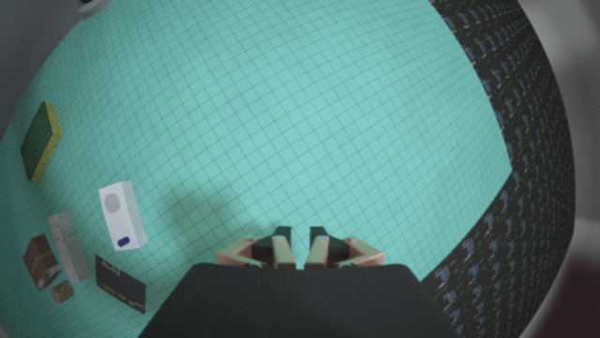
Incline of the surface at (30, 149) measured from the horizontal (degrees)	0°
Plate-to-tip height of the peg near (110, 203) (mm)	6 mm
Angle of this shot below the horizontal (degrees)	82°
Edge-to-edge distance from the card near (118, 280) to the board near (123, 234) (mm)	38 mm
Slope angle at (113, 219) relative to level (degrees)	0°
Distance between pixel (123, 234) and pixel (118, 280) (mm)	85 mm
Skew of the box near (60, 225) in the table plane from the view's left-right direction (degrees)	74°
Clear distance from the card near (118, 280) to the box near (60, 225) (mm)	9 mm
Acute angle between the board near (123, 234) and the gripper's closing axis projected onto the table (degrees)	76°
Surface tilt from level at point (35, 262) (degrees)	0°
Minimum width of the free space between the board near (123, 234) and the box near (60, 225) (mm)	94 mm
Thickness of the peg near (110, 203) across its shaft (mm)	19 mm
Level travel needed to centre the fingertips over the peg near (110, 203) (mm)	183 mm
